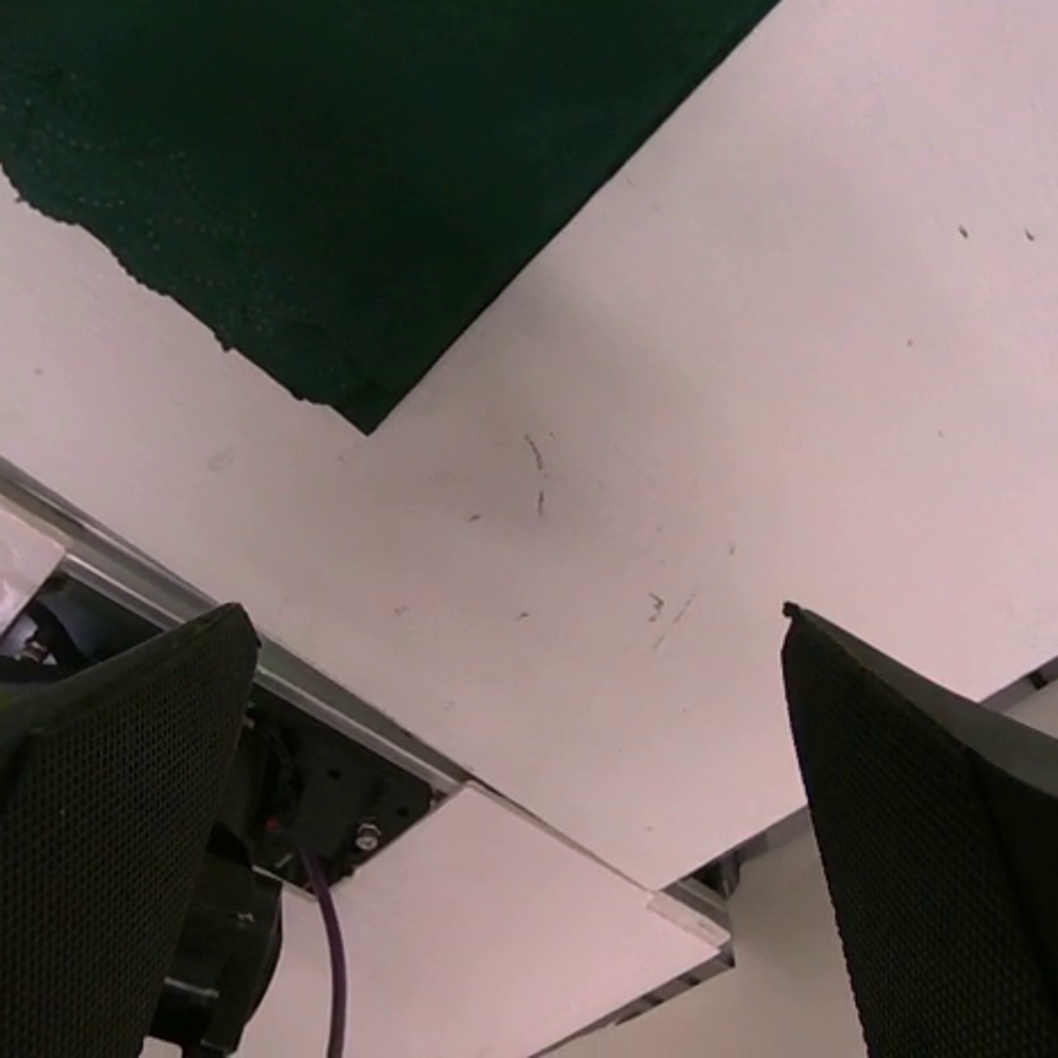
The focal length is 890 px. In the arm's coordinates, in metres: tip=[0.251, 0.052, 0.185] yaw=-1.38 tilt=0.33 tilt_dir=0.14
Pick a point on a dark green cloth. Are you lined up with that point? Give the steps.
Dark green cloth: pixel (321, 153)
Going straight down, the gripper lands at: (528, 298)
Gap right in the image ≈ -0.060 m
Gap up in the image ≈ 0.047 m
Image right, in the arm's axes = (cos(yaw), sin(yaw)) = (cos(-1.38), sin(-1.38)) = (0.190, -0.982)
Image up, in the arm's axes = (-sin(yaw), cos(yaw)) = (0.982, 0.190)
Move = gap right × image right + gap up × image up = -0.060 × (0.190, -0.982) + 0.047 × (0.982, 0.190) = (0.035, 0.068) m
New position = tip + move = (0.251, 0.052) + (0.035, 0.068) = (0.286, 0.120) m
Length of the move = √(0.035² + 0.068²) = 0.076 m
Lined up (within 0.02 m)? 0.076 ≥ 0.02, so no
